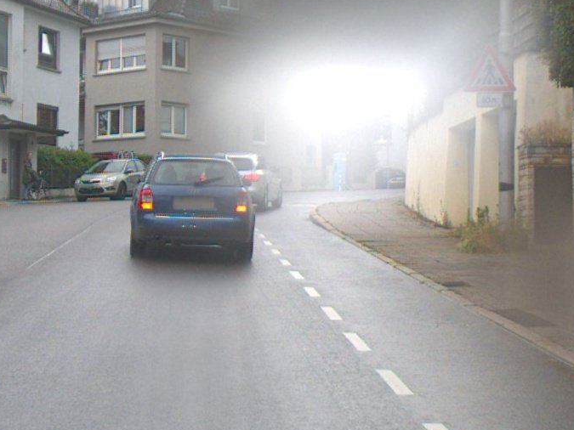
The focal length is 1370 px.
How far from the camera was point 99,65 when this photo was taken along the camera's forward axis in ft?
216

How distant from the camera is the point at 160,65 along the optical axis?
63.2 m

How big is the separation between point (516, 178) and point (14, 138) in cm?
3143

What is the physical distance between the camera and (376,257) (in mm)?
20508

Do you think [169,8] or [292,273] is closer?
[292,273]

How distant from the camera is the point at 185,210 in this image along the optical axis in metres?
18.0

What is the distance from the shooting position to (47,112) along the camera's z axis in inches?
2182

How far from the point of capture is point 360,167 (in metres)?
72.7

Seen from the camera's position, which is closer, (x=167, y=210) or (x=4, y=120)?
(x=167, y=210)

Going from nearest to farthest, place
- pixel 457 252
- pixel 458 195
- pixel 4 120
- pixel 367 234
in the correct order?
pixel 457 252
pixel 367 234
pixel 458 195
pixel 4 120

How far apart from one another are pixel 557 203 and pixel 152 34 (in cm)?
4366

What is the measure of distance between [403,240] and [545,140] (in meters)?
3.58

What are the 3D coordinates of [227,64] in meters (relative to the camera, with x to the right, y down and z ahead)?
(-2.89, -7.02, 66.59)

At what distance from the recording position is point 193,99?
64.8 metres

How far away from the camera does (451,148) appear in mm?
28574

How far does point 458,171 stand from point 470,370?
18828 mm

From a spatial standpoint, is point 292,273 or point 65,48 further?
point 65,48

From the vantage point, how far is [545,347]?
36.8 feet

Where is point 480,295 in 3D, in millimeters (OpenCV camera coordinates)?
(2112, 836, 15248)

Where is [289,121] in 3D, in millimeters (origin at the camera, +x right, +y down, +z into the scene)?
(125, -4549, 70107)

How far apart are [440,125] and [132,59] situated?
40069mm

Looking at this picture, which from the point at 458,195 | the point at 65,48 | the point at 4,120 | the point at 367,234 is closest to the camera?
the point at 367,234

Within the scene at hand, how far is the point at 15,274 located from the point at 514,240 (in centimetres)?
864
